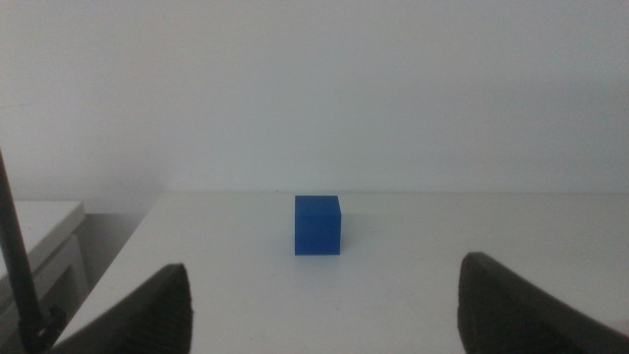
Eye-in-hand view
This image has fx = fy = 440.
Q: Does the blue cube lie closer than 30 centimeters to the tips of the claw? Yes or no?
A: No
